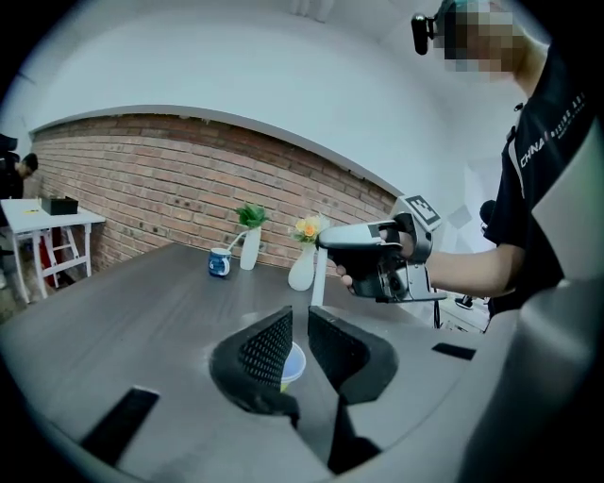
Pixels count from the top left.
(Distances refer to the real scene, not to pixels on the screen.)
Prompt: Distance of the spot at pixel <221, 178> relative to the spot at pixel <294, 169>?
Response: The distance is about 0.405 metres.

Prompt: Depth reading at the spot at pixel <311, 135>?
Response: 0.614 metres from the camera.

Prompt: How far would I have to move to get from the spot at pixel <311, 135> to the spot at pixel <358, 303> in a straight line?
Response: Roughly 0.839 metres in a straight line.

Prompt: Is the spot at pixel <387, 200> more than 0.5 metres from where the picture was taken?
Response: yes

Prompt: closest to cam between the spot at pixel <358, 303> and the spot at pixel <294, 169>?
Response: The spot at pixel <358, 303> is nearer.

